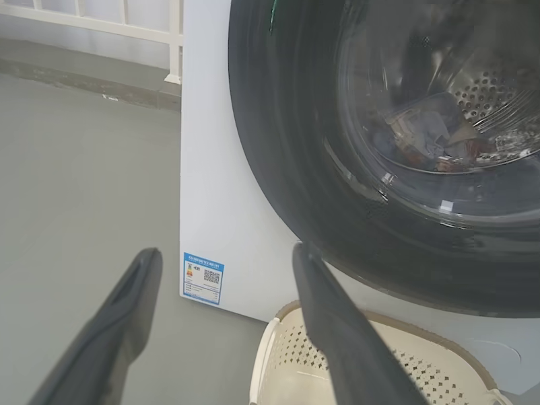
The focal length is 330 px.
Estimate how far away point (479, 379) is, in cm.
38.6
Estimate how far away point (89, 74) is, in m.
1.070
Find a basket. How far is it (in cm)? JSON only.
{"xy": [440, 391], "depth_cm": 42.6}
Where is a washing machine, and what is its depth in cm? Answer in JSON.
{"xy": [223, 183], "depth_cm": 40.1}
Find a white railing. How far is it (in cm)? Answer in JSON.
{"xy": [79, 17], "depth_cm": 101.4}
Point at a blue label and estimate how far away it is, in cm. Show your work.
Pixel: (204, 276)
Edge pixels: (183, 276), (221, 281)
Size in pixels = sqrt((221 - 183)^2 + (281 - 276)^2) = 38 px
Actual size ≈ 6.4 cm
Distance = focal length * actual size / size in pixels = 330 * 6.4 / 38 = 55.6 cm
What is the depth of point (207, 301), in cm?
55.0
